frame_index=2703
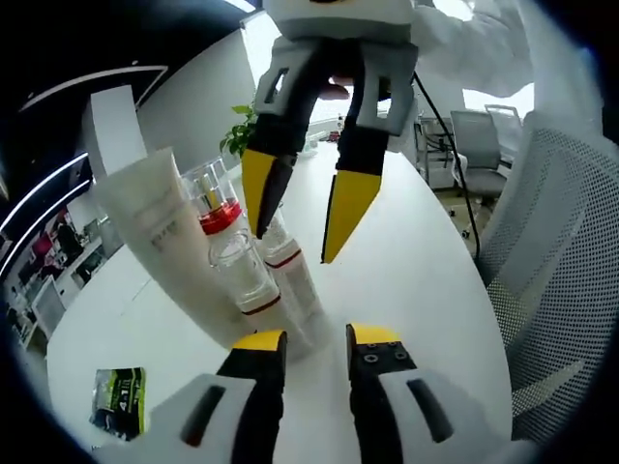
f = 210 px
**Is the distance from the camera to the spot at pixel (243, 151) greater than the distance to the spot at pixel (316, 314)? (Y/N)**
Y

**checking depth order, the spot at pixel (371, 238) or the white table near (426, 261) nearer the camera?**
the white table near (426, 261)

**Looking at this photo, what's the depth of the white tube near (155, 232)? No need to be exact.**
85 millimetres

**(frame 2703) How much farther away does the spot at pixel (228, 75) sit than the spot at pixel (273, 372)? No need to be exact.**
1771 millimetres

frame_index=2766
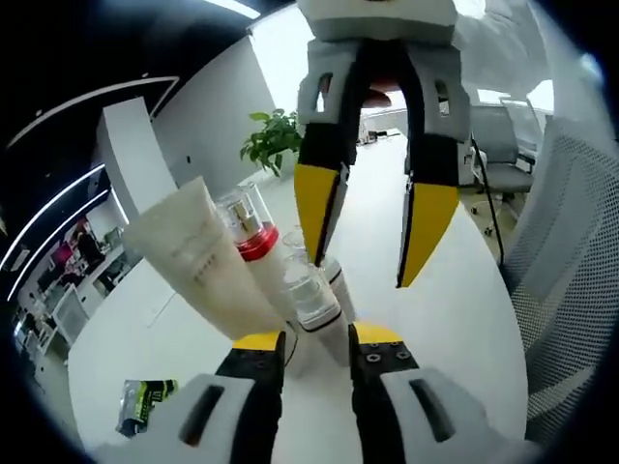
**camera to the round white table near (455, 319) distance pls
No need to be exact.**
153 millimetres

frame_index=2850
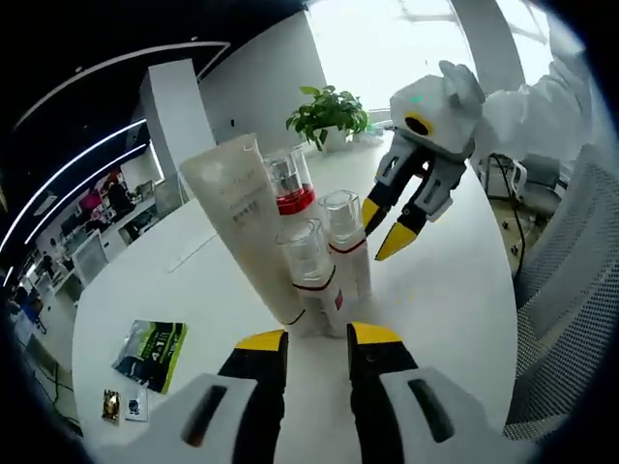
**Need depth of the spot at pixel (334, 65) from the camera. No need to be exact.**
1777 millimetres

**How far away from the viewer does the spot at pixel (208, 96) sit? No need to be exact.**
2713 millimetres

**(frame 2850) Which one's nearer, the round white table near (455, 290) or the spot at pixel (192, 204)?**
the round white table near (455, 290)

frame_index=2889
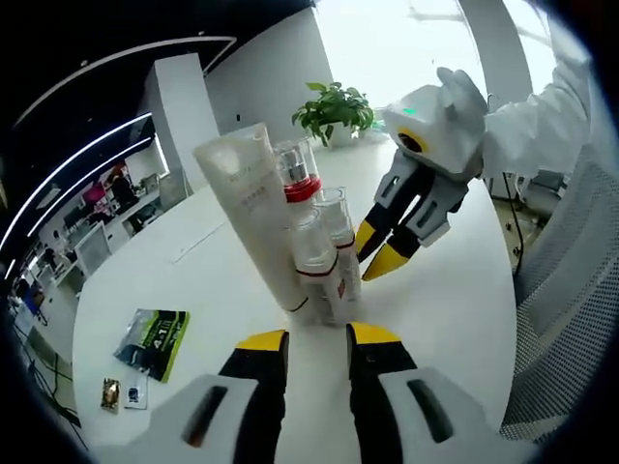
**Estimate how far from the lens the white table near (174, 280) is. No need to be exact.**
313 millimetres

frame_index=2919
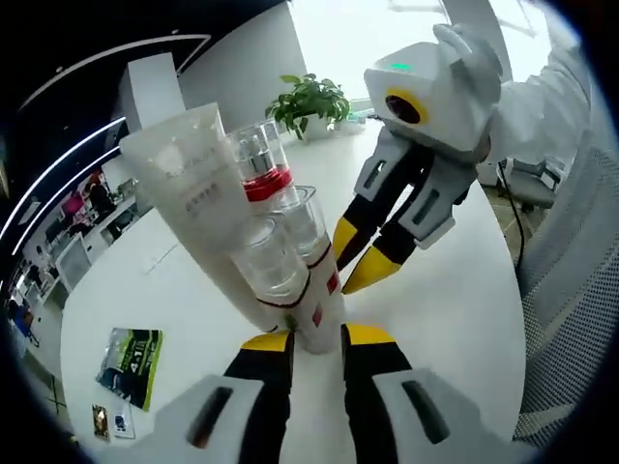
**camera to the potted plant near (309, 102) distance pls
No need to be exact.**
742 millimetres

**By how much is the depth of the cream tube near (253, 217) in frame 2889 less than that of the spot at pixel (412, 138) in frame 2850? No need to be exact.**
42 millimetres

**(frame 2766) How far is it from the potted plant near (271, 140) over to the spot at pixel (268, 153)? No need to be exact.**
67 millimetres

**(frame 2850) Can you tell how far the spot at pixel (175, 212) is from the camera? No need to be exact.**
800 millimetres

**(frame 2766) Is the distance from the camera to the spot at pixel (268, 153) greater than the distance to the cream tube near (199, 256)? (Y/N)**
Y

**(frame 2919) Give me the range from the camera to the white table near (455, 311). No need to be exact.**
142 millimetres

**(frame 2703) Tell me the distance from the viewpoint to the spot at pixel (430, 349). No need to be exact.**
129 millimetres

